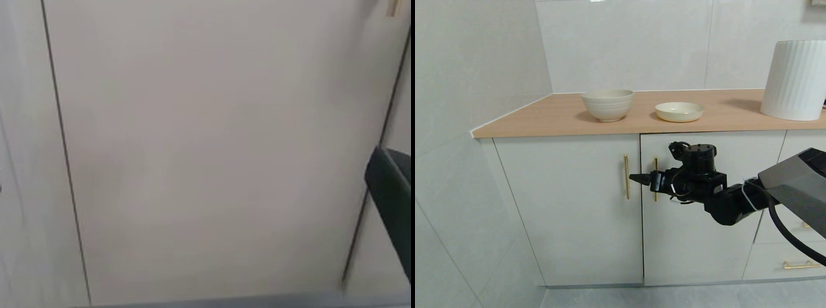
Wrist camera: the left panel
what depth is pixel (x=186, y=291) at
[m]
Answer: Roughly 0.766 m from the viewpoint.
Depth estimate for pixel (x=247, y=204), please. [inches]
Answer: It's 26.8 in away.
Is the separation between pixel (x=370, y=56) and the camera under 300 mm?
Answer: Nope.
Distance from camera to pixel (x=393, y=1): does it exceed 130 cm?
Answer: Nope.
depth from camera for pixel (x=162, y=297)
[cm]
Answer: The camera is 76.6 cm from pixel (x=162, y=297).
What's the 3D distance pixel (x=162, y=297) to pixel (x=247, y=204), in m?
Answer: Straight line: 0.216 m.
